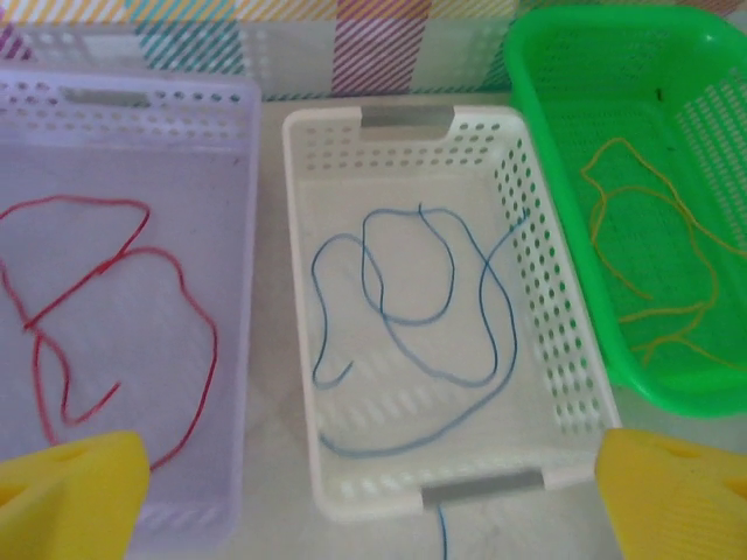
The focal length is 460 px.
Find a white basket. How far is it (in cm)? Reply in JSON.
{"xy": [356, 160], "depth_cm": 41.9}
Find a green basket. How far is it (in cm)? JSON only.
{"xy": [649, 76], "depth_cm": 50.1}
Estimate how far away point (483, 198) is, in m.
0.448
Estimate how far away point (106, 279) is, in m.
0.377
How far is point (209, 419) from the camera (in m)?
0.350
